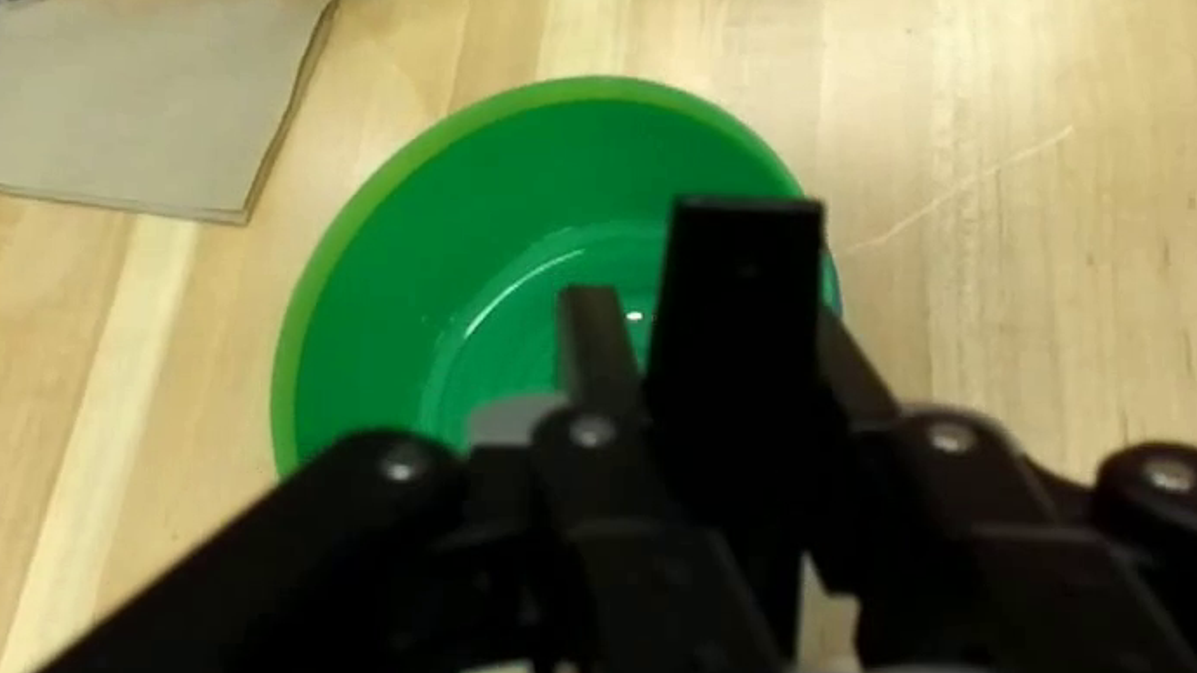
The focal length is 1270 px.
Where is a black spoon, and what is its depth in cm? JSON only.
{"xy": [740, 289], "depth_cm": 14.5}
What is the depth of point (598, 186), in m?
0.296
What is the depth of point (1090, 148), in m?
0.282
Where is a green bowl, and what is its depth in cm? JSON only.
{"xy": [419, 272], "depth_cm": 30.3}
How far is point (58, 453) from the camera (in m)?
0.384
